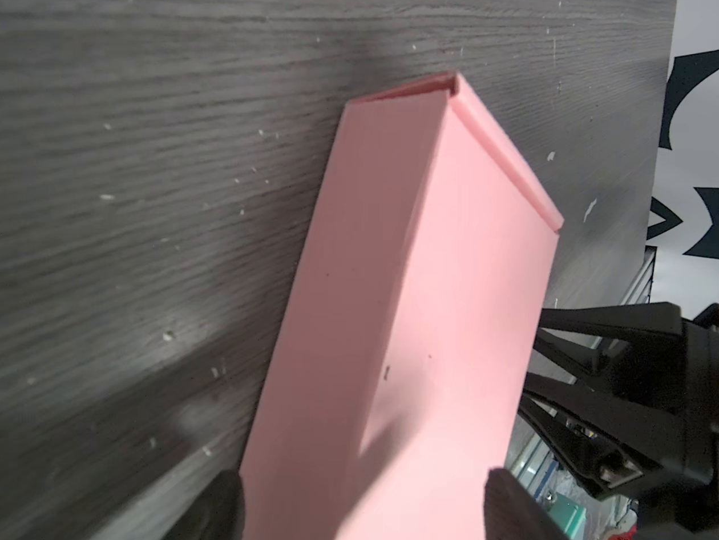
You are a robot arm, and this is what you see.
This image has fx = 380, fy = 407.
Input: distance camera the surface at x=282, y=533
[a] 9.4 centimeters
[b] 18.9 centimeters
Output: [a]
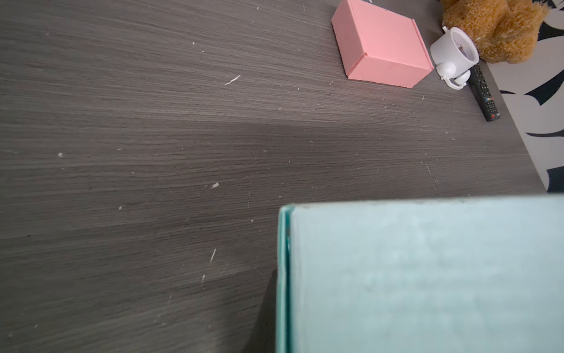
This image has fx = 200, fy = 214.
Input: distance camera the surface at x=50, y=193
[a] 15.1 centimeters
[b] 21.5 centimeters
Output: [a]
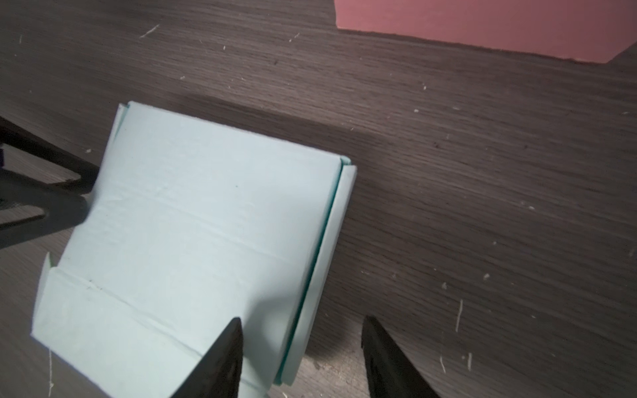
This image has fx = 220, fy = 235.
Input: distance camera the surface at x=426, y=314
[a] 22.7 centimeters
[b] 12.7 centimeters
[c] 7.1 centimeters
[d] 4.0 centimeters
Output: [b]
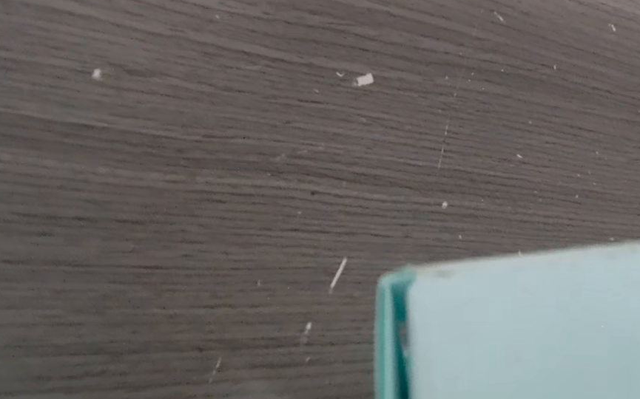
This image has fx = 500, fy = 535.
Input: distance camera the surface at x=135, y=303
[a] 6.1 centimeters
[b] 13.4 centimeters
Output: [b]
